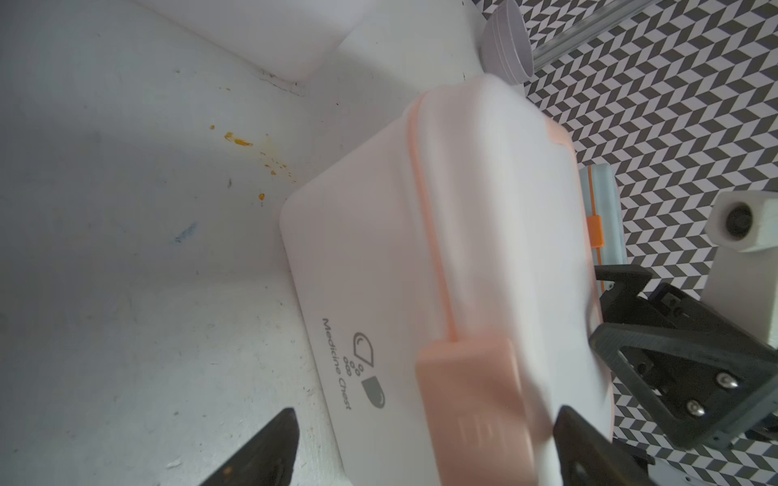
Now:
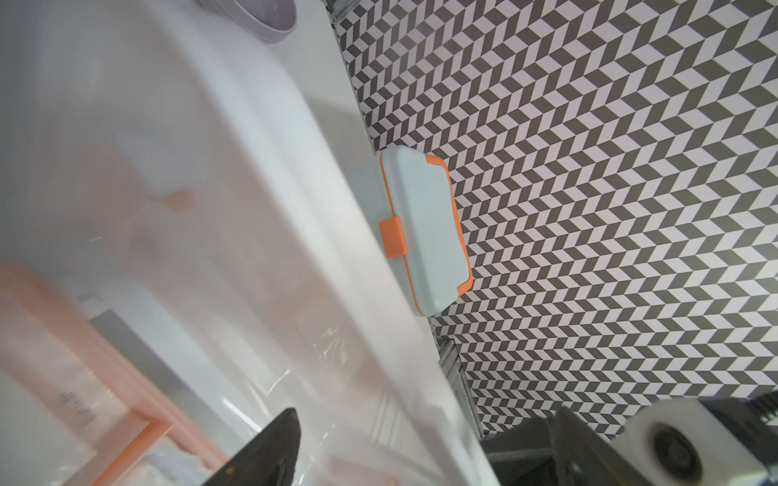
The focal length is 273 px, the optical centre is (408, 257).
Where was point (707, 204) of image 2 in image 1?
out of view
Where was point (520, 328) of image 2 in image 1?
hidden
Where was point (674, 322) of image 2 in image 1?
out of view
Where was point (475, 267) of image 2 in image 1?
hidden
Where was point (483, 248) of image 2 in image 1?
hidden
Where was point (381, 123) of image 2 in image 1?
hidden
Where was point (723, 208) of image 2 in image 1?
out of view
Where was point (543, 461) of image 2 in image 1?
moved
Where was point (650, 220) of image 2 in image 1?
out of view
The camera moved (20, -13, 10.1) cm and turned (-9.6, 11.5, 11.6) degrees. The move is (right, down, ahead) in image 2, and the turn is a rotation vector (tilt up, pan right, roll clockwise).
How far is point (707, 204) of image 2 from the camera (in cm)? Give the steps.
Same point in image 1: out of view, so can't triangulate
Depth ~ 41.0 cm
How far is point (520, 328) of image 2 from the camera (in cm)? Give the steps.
Same point in image 1: hidden, so can't triangulate
Depth ~ 61.0 cm
